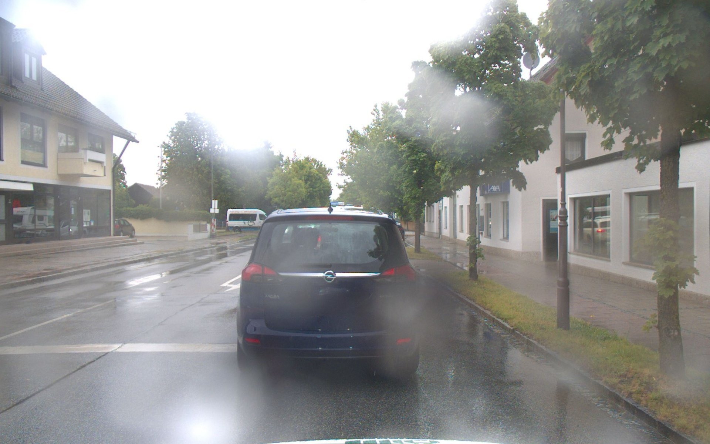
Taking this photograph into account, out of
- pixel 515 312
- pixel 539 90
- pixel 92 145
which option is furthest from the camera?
pixel 92 145

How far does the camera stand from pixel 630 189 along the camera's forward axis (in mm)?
13688

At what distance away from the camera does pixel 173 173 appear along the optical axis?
173 ft

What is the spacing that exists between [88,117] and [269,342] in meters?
31.0

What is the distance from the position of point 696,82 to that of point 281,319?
12.7 feet

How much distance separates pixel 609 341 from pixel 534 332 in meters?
0.91

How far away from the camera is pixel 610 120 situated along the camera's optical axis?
5.52 metres

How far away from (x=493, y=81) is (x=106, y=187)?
2868 centimetres

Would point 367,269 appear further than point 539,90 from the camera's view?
No

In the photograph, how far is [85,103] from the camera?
36.4 m

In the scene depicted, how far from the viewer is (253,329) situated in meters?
5.23

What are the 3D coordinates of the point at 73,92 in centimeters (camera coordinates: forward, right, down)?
(3664, -1764, -735)

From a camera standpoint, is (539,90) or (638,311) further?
(539,90)

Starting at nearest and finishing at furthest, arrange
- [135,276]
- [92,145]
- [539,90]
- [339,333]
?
[339,333] < [539,90] < [135,276] < [92,145]

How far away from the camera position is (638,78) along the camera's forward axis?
4.86m

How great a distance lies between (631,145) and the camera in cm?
544

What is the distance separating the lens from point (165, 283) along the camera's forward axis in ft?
48.6

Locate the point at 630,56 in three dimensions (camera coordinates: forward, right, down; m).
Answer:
(5.02, 2.27, -1.30)

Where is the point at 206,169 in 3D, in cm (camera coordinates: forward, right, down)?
(5301, -1374, -411)

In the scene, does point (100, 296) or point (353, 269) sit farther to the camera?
point (100, 296)

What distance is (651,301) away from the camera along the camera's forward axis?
1093cm

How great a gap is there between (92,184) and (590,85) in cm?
3259

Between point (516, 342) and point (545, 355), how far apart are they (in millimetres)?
807
